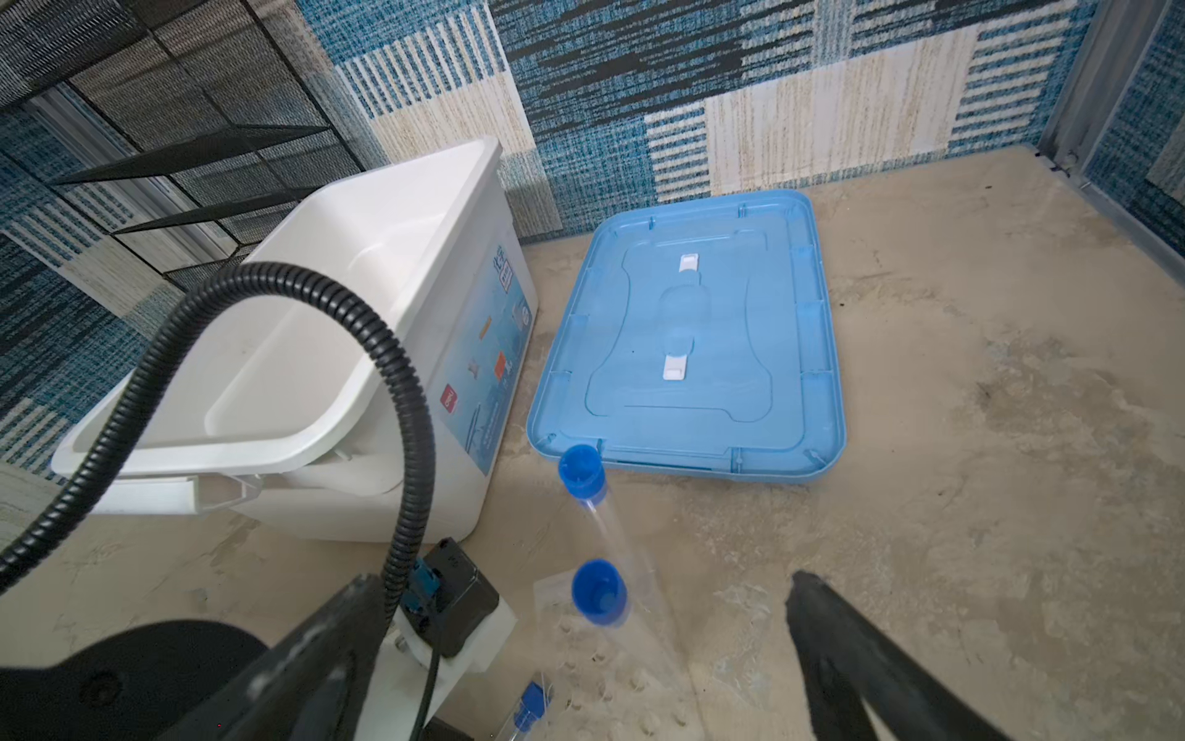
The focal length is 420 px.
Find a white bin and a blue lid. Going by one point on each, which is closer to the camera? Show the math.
White bin: at (286, 449), depth ~ 19.4 cm
Blue lid: at (689, 379), depth ~ 36.0 cm
Comparison: 19.4 < 36.0
Answer: white bin
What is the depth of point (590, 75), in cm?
47.8
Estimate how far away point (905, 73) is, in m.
0.431
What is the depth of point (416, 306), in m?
0.249
